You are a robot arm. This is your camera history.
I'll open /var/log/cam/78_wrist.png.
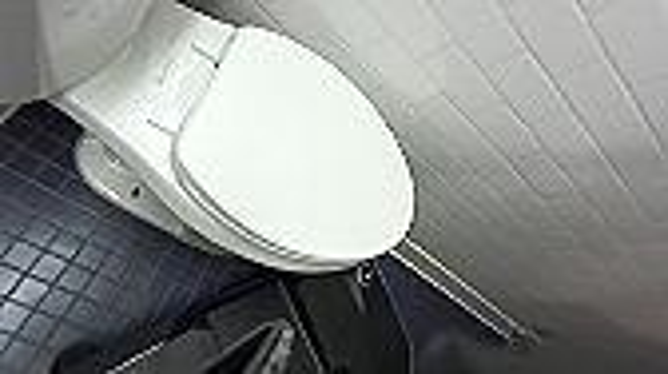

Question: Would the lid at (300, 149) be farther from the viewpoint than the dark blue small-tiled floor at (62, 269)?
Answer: nope

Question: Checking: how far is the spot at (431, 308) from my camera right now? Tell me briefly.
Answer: Around 139.3 centimeters.

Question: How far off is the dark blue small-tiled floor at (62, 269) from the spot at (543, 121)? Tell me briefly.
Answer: About 100.1 centimeters apart.

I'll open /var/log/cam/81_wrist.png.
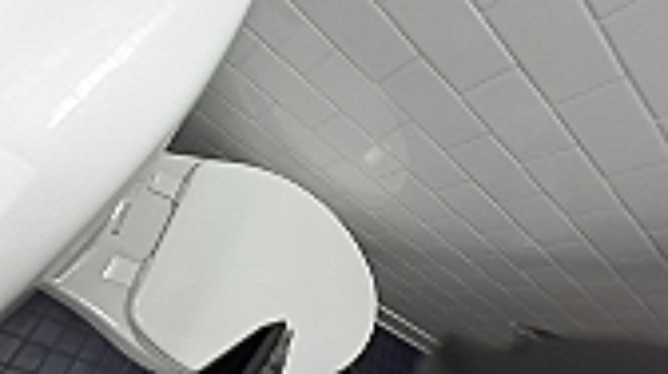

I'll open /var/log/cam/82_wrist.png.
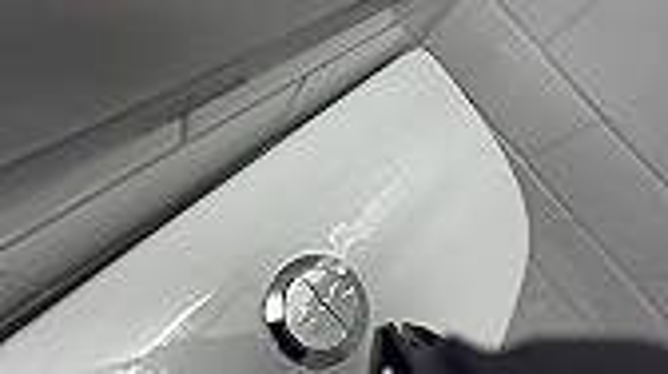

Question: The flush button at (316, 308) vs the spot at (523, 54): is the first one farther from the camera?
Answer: nope

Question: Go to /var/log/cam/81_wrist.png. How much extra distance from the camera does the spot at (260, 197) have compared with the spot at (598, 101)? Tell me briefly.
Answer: 22.0 centimeters.

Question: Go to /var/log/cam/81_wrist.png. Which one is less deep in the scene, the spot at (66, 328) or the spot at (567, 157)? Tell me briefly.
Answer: Closer: the spot at (567, 157)

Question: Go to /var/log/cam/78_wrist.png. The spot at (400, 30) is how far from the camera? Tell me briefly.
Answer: It's about 59.2 centimeters away.

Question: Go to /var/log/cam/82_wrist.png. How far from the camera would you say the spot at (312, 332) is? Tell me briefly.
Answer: Estimated at 19.7 centimeters.

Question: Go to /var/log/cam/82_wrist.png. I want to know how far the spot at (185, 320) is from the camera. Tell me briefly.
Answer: It's roughly 17.8 centimeters from the lens.

